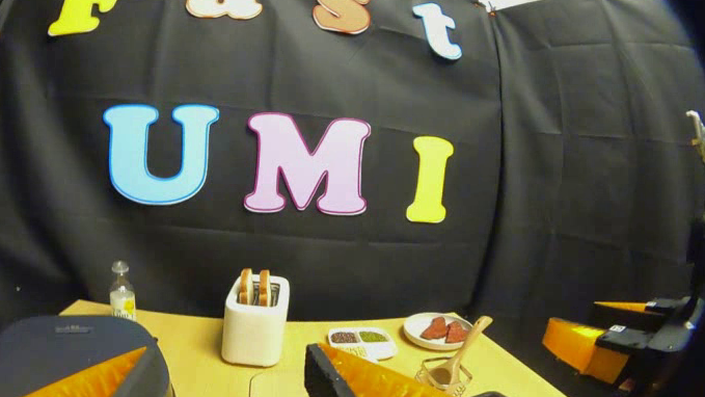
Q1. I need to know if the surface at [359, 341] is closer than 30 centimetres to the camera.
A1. No.

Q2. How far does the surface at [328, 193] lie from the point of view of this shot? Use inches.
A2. Its depth is about 36.4 inches.

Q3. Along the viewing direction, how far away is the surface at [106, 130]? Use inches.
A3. It's 27.9 inches away.

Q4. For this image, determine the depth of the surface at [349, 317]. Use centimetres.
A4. Roughly 95.5 centimetres.

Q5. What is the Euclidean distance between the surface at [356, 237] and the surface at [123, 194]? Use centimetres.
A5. Looks like 67.2 centimetres.

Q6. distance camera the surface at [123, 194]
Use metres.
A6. It's 0.726 metres away.

